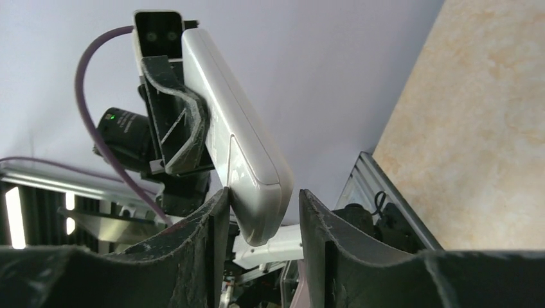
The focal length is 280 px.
camera-to-pixel <348, 94> distance	67.0 cm
camera-to-pixel <454, 183> distance	41.9 cm
camera-to-pixel <527, 213> distance	30.9 cm
camera-to-pixel <345, 27> distance	60.1 cm
